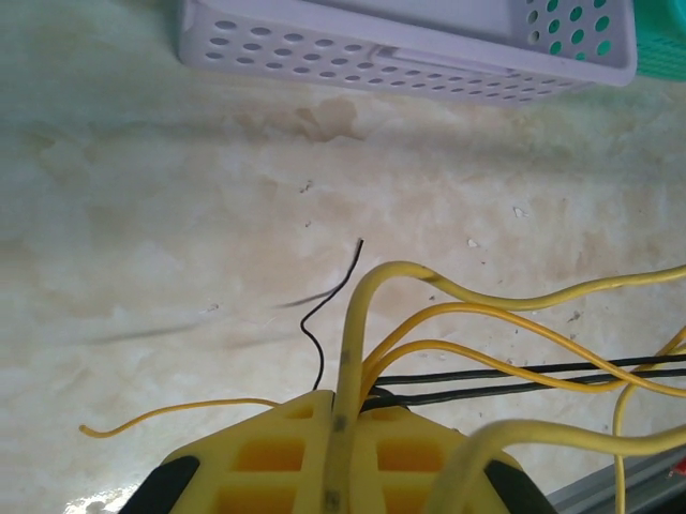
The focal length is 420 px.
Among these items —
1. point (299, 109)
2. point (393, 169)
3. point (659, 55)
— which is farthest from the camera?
point (659, 55)

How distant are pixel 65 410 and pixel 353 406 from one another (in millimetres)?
179

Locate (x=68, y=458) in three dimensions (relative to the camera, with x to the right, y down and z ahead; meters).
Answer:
(-0.122, 0.090, 0.190)

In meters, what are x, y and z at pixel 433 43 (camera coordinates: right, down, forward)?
(0.042, -0.094, 0.182)

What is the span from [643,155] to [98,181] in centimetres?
43.9

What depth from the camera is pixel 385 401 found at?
84mm

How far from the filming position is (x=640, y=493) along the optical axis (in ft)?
1.218

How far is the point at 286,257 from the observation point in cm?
23.7

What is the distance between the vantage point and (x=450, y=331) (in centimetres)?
28.2

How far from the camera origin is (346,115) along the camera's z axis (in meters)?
0.255

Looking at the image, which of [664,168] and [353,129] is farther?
[664,168]

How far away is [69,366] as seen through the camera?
19.1 cm

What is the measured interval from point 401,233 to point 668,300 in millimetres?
300

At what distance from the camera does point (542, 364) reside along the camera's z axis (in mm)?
314

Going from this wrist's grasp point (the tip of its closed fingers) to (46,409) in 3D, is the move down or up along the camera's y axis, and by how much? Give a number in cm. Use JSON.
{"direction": "down", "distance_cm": 3.3}

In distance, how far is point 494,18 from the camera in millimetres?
306

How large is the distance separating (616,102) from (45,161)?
43.0 cm

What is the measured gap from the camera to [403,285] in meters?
0.267

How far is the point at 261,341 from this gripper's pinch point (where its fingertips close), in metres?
0.141

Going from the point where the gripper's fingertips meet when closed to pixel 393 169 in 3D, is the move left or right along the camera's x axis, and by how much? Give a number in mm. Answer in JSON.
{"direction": "right", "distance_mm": 36}

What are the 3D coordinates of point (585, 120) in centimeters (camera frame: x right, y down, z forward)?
(20.9, -11.7, 34.9)

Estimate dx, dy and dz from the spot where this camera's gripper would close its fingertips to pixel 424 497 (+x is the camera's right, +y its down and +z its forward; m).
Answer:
(0.012, -0.001, -0.035)

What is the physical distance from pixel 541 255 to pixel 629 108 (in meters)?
0.179

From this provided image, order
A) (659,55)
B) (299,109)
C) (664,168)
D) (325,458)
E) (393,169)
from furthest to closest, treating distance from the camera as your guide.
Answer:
(664,168)
(659,55)
(393,169)
(299,109)
(325,458)

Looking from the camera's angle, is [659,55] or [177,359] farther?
[659,55]

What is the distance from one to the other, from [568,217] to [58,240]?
0.346 meters

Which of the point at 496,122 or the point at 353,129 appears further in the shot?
the point at 496,122
